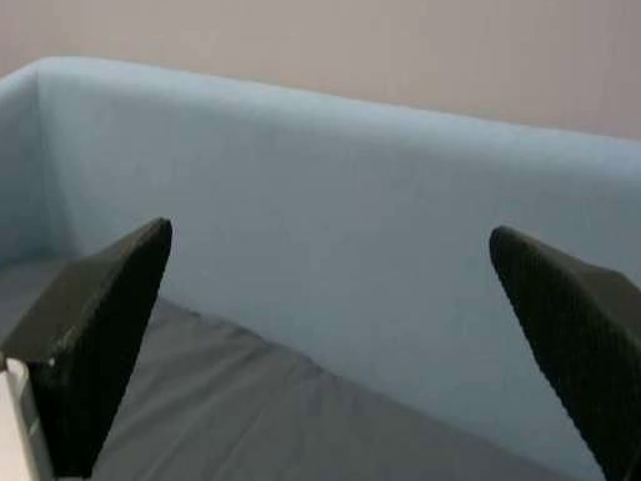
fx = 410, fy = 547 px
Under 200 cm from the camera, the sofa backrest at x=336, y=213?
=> yes
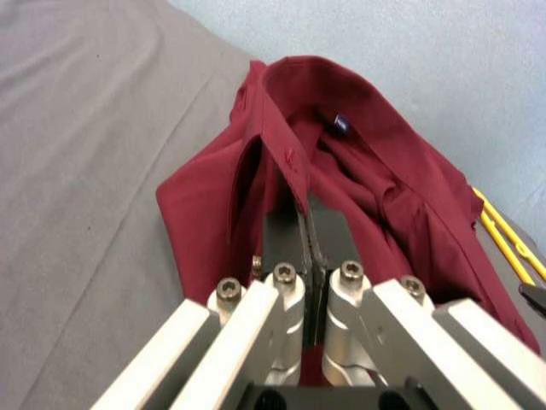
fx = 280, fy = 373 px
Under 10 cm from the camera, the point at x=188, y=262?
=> no
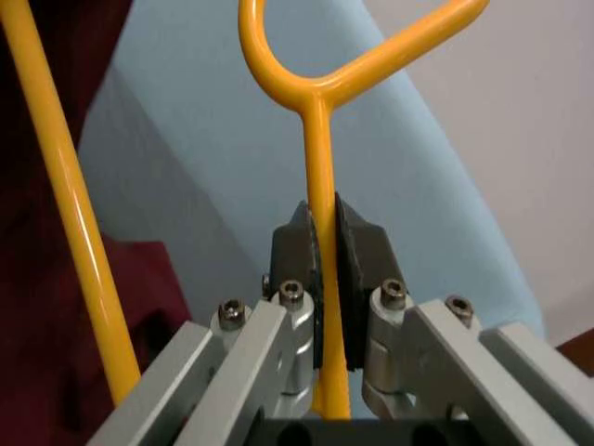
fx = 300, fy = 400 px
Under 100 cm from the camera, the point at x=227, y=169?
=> yes
